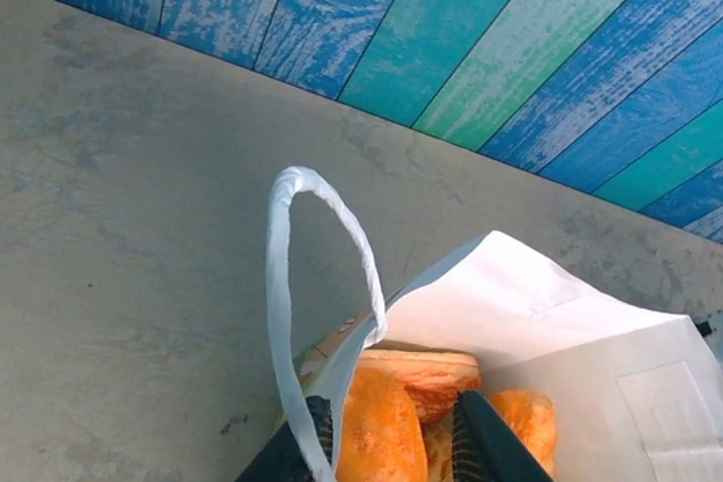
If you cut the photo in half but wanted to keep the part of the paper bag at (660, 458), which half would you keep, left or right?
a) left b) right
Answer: b
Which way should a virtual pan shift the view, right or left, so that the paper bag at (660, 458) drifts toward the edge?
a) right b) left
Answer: b
